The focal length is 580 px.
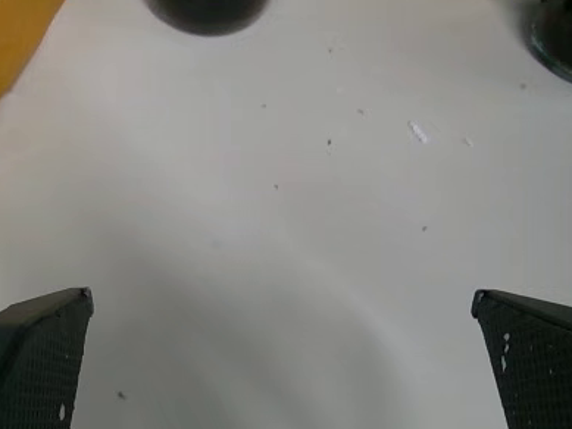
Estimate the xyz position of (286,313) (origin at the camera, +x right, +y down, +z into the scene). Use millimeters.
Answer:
(0, 32, 184)

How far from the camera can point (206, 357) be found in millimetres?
173

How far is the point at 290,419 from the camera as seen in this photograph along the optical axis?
0.550ft

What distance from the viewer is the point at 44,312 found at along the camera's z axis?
0.080 meters

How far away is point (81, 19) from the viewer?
0.241 m

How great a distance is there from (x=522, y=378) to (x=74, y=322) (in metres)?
0.070

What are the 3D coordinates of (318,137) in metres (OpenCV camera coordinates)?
(0.012, -0.029, 0.222)

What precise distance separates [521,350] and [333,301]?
10.1cm

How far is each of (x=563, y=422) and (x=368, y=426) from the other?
0.319 ft

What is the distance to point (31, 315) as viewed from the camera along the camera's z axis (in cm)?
7.7

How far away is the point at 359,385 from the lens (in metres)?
0.175

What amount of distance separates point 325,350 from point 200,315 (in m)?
0.041

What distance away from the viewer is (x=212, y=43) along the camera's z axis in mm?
242

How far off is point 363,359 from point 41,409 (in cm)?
12.1

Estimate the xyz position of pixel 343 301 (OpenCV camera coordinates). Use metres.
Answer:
(0.018, 0.028, 0.188)

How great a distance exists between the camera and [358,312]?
0.187 m

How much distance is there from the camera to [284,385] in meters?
0.172
